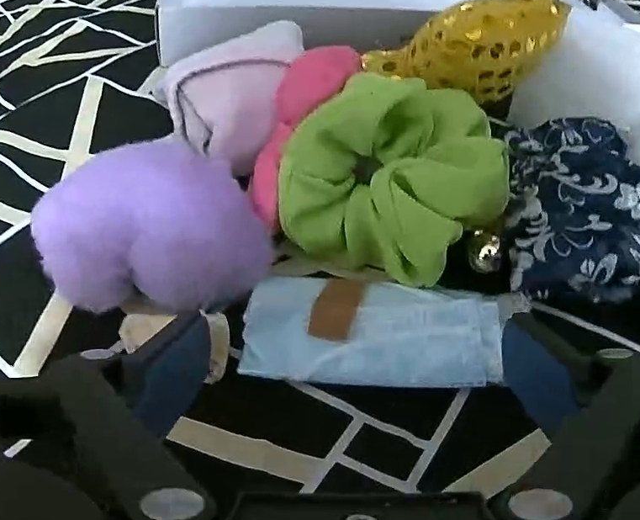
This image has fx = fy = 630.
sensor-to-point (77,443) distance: 7.6 cm.
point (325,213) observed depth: 19.9 cm.
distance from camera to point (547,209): 20.6 cm.
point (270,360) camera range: 18.0 cm.
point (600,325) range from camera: 19.9 cm.
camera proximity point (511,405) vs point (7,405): Point (7,405).
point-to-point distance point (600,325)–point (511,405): 4.7 cm.
